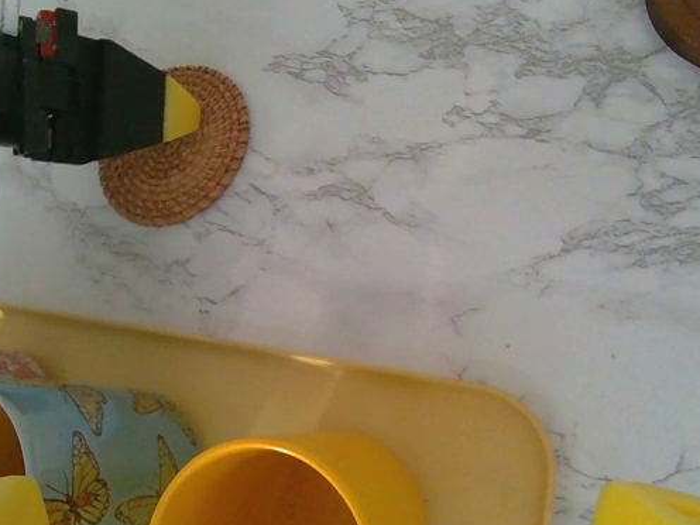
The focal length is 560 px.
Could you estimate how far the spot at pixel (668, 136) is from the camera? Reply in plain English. The distance between the lens and the spot at pixel (668, 136) is 263 mm.
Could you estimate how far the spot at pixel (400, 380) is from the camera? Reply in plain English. The distance between the lens and the spot at pixel (400, 380) is 260 mm.
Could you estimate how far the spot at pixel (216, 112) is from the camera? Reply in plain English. The distance between the lens and the spot at pixel (216, 112) is 338 mm.
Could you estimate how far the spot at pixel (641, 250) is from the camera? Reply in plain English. The distance between the lens and the spot at pixel (641, 250) is 253 mm.
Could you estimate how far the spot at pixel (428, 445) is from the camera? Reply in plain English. The distance between the lens and the spot at pixel (428, 445) is 251 mm.
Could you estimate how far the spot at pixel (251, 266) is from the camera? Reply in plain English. The distance between the lens and the spot at pixel (251, 266) is 307 mm.
